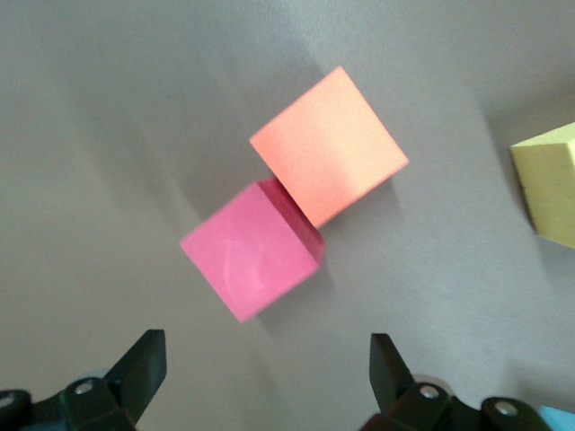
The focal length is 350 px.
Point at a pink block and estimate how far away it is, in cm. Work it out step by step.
Pixel: (258, 247)
Edges: (223, 206), (289, 290)
Size in the image = √((289 − 223)² + (290 − 206)²) = 107 px
True size ≈ 6.0 cm
Distance from the camera = focal length × true size / size in the image = 350 × 6.0 / 107 = 19.6 cm
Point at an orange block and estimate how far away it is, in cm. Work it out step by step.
Pixel: (328, 147)
Edges: (294, 102), (363, 195)
Size in the image = √((363 − 294)² + (195 − 102)²) = 116 px
True size ≈ 6.0 cm
Distance from the camera = focal length × true size / size in the image = 350 × 6.0 / 116 = 18.1 cm
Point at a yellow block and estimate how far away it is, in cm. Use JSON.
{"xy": [544, 159], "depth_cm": 19.3}
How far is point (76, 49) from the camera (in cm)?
25.1
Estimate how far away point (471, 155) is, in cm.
22.9
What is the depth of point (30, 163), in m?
0.27
